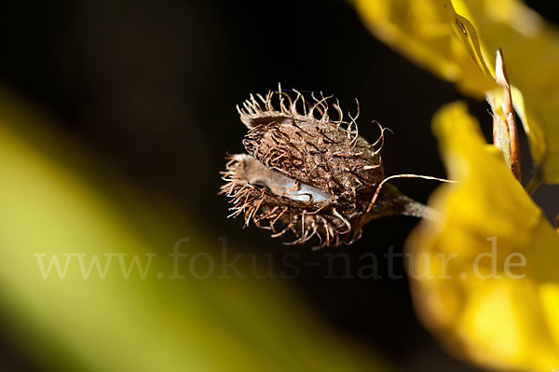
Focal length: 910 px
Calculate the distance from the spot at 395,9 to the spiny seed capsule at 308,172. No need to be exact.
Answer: 1in.
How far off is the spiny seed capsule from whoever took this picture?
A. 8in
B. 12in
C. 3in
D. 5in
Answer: D
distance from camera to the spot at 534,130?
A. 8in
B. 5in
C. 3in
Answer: B
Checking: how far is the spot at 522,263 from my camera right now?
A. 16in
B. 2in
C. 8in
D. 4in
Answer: D
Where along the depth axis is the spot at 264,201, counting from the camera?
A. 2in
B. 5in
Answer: B
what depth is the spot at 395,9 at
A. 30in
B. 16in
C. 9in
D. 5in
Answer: D
